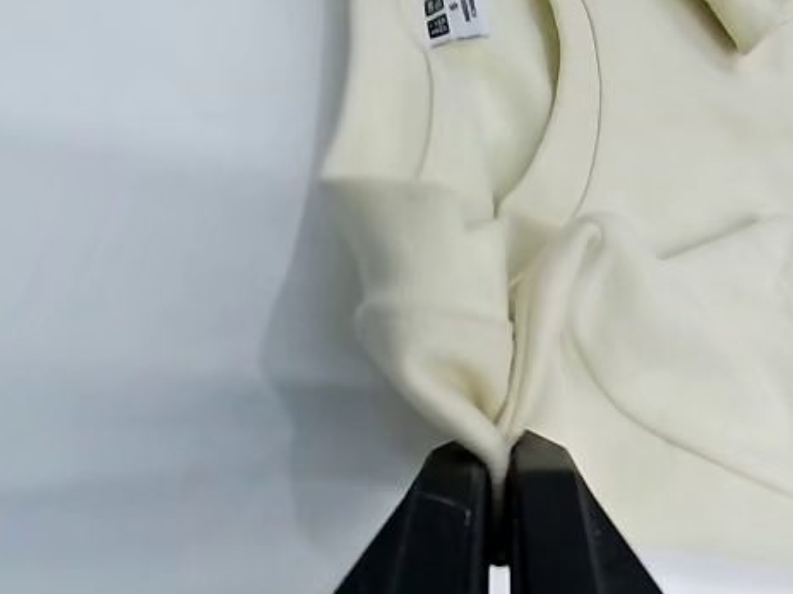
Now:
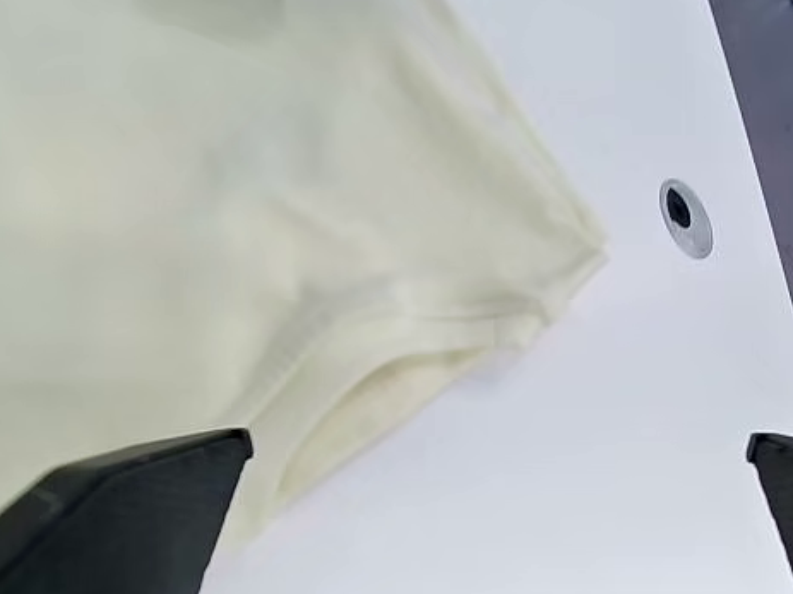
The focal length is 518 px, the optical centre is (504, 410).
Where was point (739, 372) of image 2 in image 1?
out of view
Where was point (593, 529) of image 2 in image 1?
out of view
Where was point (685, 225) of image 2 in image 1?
out of view
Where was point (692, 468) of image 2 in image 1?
out of view
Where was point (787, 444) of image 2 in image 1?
on the gripper
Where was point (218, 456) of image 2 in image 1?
on the gripper
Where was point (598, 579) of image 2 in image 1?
out of view
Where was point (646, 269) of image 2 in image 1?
out of view
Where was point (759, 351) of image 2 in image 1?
out of view
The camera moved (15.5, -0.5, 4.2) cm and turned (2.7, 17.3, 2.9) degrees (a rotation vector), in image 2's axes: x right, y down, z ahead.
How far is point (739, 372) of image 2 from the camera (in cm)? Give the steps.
Match in image 1: out of view, so can't triangulate
Depth ≈ 35.5 cm
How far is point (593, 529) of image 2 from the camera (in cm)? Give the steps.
Match in image 1: out of view, so can't triangulate
Depth ≈ 23.4 cm
